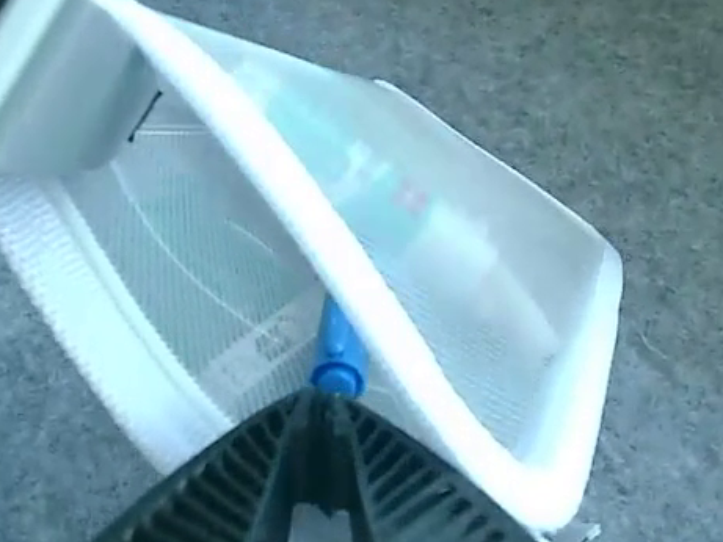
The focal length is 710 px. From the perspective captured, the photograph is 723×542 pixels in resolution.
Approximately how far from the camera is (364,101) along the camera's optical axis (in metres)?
0.27

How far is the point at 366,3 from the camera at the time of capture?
11.85 inches

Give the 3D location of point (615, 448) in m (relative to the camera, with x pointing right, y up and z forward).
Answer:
(0.079, -0.056, 0.220)

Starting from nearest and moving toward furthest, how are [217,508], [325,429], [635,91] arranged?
[217,508]
[325,429]
[635,91]

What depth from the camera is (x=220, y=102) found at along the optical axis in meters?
0.13

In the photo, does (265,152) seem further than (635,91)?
No

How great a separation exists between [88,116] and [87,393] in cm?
10.1

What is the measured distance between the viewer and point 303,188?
125mm

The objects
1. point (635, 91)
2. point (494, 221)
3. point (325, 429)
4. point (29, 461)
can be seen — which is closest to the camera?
point (325, 429)

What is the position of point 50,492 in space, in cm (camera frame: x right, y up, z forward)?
(-8.9, -6.4, 20.5)

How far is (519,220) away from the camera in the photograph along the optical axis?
0.25m

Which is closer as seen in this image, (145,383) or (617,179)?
(145,383)

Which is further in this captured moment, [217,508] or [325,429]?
[325,429]

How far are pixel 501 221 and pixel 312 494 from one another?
0.15m

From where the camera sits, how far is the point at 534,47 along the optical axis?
0.29 meters

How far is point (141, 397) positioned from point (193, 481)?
0.142ft

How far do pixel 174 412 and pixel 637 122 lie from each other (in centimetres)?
22.1

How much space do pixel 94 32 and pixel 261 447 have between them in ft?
0.28

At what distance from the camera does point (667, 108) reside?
11.22 inches

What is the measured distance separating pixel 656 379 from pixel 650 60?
0.468 feet

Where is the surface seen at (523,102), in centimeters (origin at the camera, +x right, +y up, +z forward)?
(6.5, 6.7, 28.2)

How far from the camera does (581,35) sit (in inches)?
11.83

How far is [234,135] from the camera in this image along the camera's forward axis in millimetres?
126
